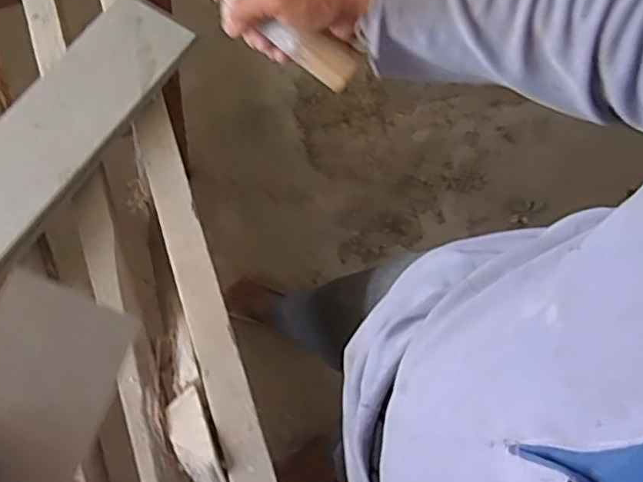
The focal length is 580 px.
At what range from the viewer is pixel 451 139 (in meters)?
1.54

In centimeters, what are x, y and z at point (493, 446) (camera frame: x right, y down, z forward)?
(7.3, 9.2, 28.2)

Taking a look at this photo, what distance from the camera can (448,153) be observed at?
5.120ft

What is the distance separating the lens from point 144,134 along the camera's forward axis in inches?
22.11

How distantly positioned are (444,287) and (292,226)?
40.86 inches

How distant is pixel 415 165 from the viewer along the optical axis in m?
1.56

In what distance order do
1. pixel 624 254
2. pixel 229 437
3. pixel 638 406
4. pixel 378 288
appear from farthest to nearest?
pixel 378 288 > pixel 229 437 > pixel 624 254 > pixel 638 406

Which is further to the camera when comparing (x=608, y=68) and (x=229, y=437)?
(x=229, y=437)

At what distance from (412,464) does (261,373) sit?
3.167 feet

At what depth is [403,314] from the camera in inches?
17.36

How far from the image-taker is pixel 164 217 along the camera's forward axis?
544 millimetres

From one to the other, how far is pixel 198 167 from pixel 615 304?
125.1 cm

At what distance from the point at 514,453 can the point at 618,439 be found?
0.05 metres

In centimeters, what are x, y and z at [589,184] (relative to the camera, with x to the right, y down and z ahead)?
(62.6, -14.0, 157.3)

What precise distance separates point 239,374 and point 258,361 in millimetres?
790

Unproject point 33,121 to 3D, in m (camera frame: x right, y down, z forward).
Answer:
(-0.280, -0.116, 0.516)

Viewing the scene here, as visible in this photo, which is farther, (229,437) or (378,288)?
(378,288)

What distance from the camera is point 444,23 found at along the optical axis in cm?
42.3

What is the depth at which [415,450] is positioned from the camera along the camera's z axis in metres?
0.34

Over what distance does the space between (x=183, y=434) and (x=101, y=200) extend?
0.771ft

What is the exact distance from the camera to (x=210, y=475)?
0.48 m

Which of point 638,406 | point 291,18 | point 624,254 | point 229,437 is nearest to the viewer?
point 638,406
